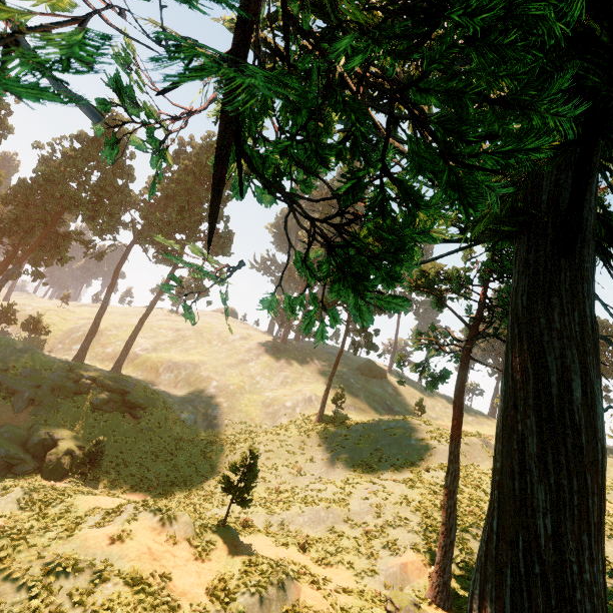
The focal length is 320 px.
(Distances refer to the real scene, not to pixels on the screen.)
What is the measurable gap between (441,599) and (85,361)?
152ft

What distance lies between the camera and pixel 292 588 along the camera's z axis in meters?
11.7

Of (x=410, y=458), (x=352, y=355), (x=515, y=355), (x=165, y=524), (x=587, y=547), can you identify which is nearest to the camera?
(x=587, y=547)

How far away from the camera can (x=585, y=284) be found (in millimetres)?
5396

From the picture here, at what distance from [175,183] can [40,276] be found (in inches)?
831

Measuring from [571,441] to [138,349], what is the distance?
52262 millimetres

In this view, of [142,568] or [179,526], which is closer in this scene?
[142,568]

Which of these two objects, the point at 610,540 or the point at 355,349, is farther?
the point at 355,349

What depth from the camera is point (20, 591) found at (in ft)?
29.6

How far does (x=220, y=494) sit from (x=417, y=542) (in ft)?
48.3

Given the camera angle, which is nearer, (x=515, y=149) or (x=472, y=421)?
(x=515, y=149)

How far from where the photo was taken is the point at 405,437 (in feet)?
98.3

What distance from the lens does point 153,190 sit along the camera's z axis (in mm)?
3533

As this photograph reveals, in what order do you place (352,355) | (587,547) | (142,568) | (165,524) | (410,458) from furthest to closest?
(352,355), (410,458), (165,524), (142,568), (587,547)

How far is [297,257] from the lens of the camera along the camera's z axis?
2312mm

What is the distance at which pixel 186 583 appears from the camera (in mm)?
10603

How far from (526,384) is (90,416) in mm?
33751

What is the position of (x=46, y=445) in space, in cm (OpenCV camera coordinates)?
(-1988, 1061, 2423)

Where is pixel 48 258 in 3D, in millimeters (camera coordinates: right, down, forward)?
(-36938, -6794, 45557)

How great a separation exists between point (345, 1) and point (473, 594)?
7.72 m

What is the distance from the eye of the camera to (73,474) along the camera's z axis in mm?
22694

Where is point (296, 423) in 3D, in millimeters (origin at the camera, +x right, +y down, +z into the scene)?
(-1022, 12322, 33723)

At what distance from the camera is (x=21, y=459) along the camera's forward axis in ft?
73.9
